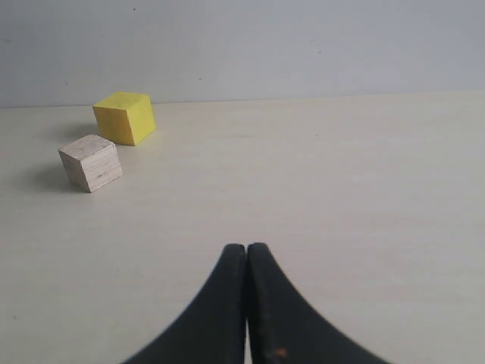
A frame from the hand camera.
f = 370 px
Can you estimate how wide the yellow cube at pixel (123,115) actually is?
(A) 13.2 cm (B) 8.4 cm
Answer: B
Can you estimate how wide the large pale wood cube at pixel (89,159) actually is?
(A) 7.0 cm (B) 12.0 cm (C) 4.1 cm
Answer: A
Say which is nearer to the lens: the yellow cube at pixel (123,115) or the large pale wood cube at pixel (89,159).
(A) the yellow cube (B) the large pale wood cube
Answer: B
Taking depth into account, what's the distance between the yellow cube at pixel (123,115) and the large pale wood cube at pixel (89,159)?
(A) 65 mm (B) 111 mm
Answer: B
